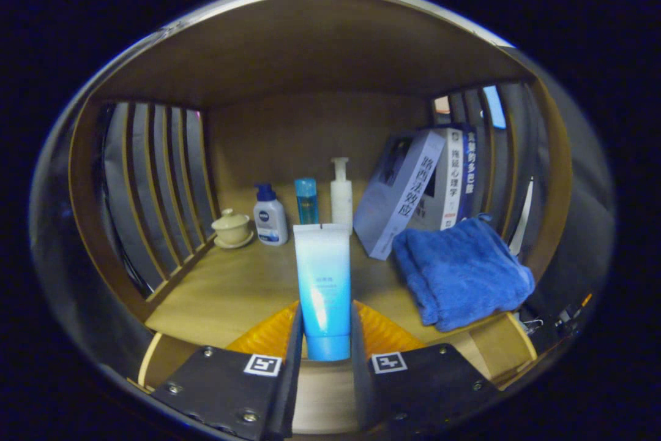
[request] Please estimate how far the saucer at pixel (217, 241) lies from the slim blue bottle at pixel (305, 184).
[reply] 229 millimetres
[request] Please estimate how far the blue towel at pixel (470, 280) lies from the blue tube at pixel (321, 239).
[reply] 176 millimetres
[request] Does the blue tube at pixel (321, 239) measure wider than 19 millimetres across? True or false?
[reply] true
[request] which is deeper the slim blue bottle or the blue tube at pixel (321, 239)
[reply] the slim blue bottle
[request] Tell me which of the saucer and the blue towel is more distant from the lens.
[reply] the saucer
